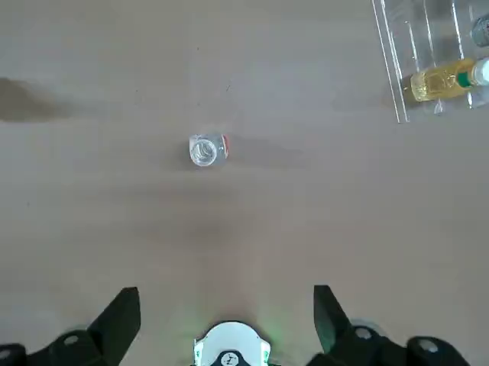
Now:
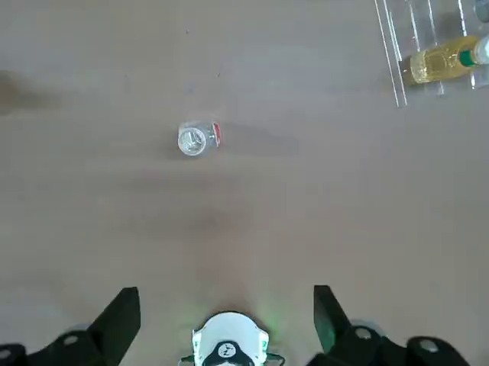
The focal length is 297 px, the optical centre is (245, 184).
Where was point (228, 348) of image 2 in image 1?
[230, 358]
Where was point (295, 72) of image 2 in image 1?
[300, 88]
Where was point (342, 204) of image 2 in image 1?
[344, 216]
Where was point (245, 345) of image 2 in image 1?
[248, 355]
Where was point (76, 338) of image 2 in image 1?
on the gripper
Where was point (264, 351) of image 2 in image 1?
[266, 361]
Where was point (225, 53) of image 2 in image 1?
[233, 69]
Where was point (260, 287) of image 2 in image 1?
[262, 297]
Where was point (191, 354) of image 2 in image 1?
[192, 364]
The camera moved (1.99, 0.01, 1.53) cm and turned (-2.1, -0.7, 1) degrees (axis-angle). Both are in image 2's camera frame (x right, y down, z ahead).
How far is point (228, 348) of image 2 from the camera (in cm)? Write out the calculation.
In image 1: (230, 358)
Lens distortion: small
Without the rotation = (230, 358) rotated by (2.1, 0.7, -1) degrees = (237, 344)
Shift in x = 237 - 228 = 9 px, too small to triangulate
Depth by eye: about 63.7 cm
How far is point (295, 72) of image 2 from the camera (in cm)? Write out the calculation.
In image 1: (300, 88)
Lens distortion: small
Without the rotation = (300, 88) rotated by (2.1, 0.7, -1) degrees = (303, 75)
Shift in x = 303 - 295 = 8 px, too small to triangulate
Depth by eye: about 60.4 cm
